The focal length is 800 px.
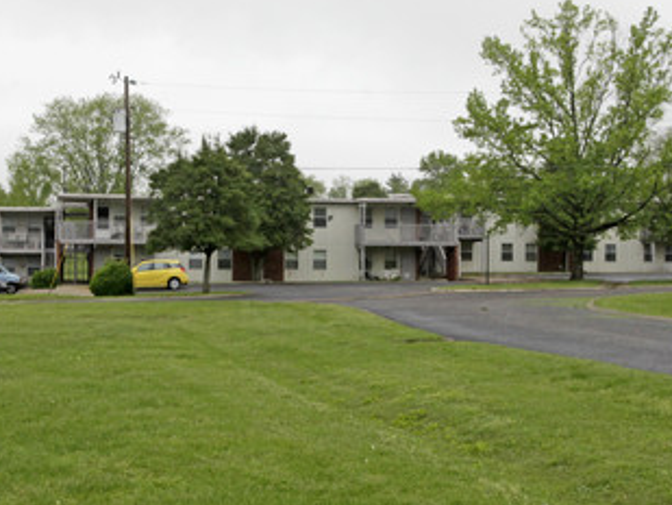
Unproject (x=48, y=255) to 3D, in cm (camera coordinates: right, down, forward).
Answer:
(-2020, 23, 5534)

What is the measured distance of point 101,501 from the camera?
18.6ft

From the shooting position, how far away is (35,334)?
17757 mm

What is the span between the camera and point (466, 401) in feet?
32.5

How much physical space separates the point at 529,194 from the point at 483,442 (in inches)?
1456

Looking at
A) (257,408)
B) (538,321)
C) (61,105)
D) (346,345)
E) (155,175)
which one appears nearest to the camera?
(257,408)

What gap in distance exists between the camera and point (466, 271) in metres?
63.9

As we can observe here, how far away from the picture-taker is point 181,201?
132ft

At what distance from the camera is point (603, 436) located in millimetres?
8031

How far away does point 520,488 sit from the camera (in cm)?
654

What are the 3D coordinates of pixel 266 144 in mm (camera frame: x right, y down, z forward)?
(-4996, -7683, 56653)

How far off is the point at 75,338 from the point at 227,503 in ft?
40.1

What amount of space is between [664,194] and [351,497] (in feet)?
143

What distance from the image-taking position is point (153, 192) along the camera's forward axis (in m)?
43.5

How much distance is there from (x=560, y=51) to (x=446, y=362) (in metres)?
37.9

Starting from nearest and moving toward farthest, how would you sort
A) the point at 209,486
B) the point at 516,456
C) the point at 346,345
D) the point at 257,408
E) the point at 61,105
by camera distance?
the point at 209,486 < the point at 516,456 < the point at 257,408 < the point at 346,345 < the point at 61,105

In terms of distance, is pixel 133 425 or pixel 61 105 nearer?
pixel 133 425

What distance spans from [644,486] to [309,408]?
14.2 ft

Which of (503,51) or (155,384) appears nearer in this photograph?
(155,384)

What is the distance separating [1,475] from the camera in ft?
20.9

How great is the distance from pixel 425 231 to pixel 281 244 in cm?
1116

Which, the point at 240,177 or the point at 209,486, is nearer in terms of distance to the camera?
the point at 209,486

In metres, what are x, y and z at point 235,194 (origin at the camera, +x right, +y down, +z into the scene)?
(-5.12, -2.94, 40.45)
